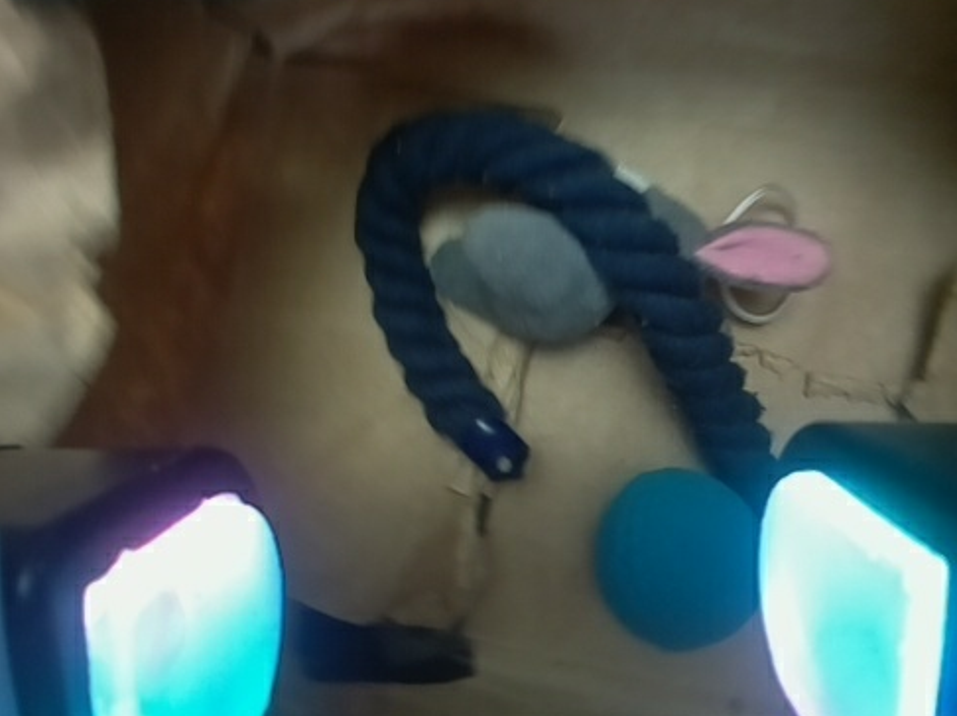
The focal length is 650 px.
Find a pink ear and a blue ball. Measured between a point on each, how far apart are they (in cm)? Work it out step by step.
Pink ear: pixel (749, 254), depth ≈ 14.0 cm
Blue ball: pixel (676, 549), depth ≈ 14.2 cm
Difference in the image plane ≈ 6.7 cm
Depth difference = 14.2 − 14.0 = 0.2 cm
Total distance = √(difference in the image plane² + depth difference²) = √(6.7² + 0.2²) = 6.7 cm
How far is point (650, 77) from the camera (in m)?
0.176
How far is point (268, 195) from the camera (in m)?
0.192
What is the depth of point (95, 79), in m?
0.085
